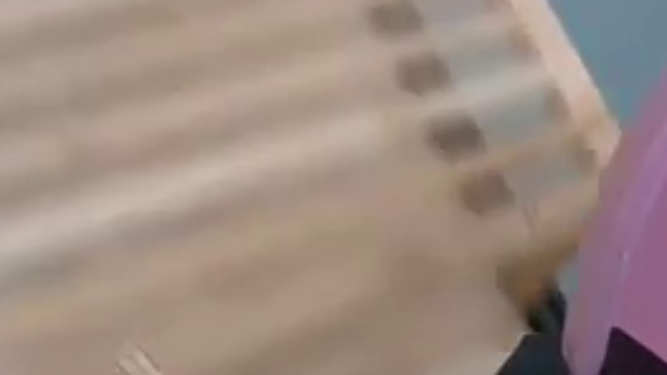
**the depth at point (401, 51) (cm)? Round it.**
about 32 centimetres

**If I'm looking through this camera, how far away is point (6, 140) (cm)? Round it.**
about 28 centimetres

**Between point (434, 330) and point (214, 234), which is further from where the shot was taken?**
point (434, 330)

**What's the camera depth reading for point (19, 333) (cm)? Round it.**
about 26 centimetres

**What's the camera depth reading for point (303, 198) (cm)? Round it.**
about 29 centimetres

